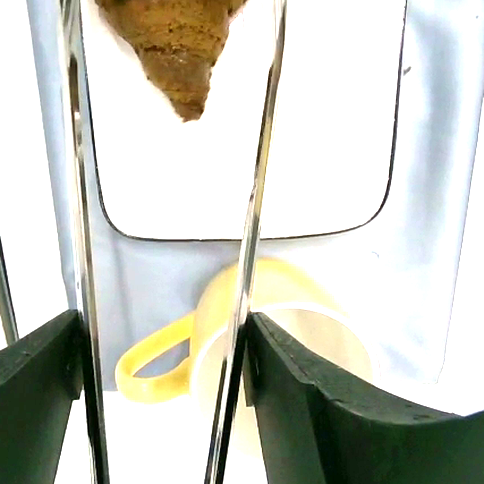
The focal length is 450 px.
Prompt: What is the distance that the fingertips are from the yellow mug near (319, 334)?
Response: 11.7 cm.

